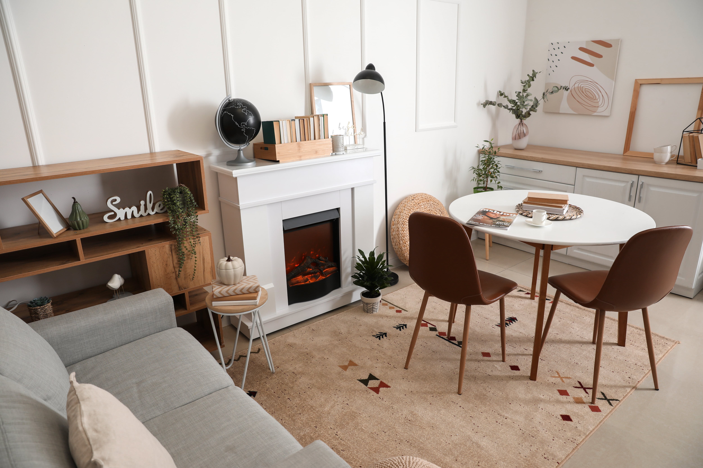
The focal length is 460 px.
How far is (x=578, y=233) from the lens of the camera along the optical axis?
7.32ft

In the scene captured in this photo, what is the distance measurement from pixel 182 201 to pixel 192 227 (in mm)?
149

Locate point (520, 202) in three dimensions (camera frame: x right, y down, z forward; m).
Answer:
(1.04, -0.19, 2.82)

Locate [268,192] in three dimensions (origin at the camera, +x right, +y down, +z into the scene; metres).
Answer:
(-0.49, -0.25, 2.70)

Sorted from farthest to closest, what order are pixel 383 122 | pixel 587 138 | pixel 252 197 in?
pixel 587 138
pixel 383 122
pixel 252 197

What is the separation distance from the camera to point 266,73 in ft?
9.29

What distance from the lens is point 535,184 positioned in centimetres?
405

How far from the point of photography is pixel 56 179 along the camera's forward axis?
2295 mm

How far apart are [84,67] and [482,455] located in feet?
8.52

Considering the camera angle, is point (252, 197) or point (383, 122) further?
point (383, 122)

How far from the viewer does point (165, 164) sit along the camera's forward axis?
7.86ft

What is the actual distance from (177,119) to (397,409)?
196 centimetres

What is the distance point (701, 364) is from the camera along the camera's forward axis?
8.30ft

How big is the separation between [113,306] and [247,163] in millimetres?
1076

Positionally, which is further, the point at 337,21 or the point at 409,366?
the point at 337,21

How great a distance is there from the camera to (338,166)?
2.98 metres

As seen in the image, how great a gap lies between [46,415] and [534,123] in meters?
4.60

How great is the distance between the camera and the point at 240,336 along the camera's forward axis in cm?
295

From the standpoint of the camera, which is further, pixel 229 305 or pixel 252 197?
pixel 252 197

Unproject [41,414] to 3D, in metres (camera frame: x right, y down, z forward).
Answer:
(-0.76, 0.44, 1.13)

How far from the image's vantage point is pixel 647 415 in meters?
2.17

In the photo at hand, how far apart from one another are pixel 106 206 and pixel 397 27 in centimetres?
239

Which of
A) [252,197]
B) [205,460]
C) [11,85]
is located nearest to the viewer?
[205,460]
